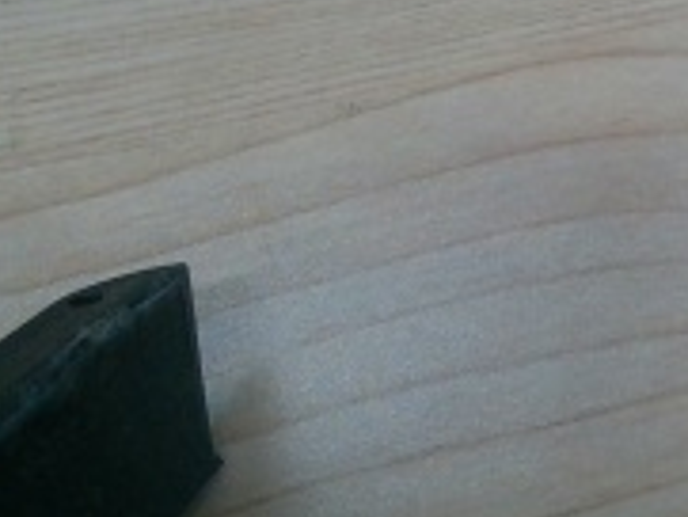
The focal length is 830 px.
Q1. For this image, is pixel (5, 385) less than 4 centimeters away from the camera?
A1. No

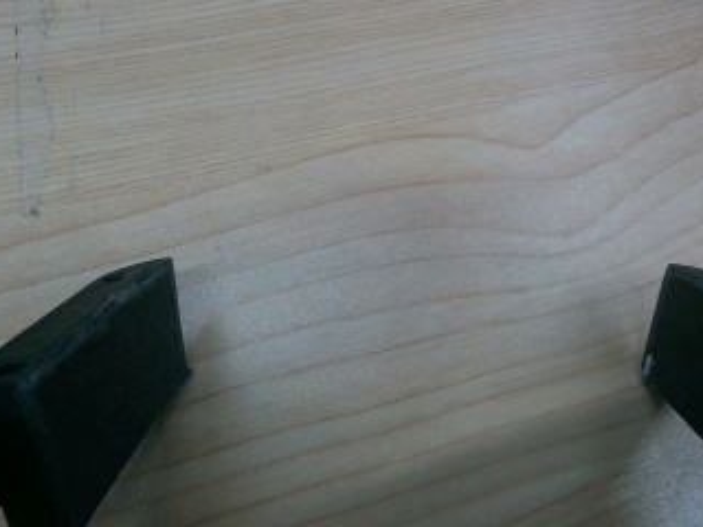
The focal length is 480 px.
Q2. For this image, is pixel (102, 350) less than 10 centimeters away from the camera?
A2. Yes

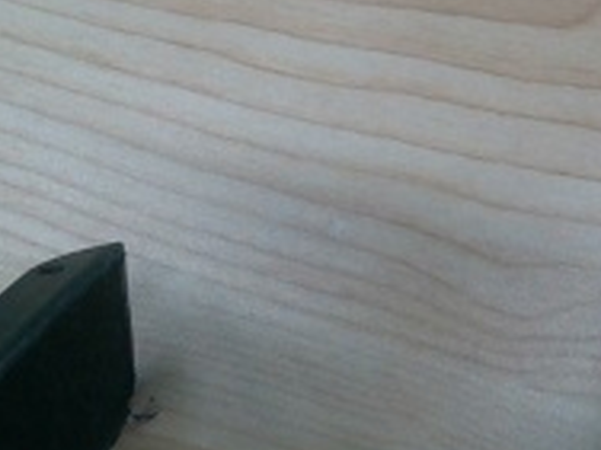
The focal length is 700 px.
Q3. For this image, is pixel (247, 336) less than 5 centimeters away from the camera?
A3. No

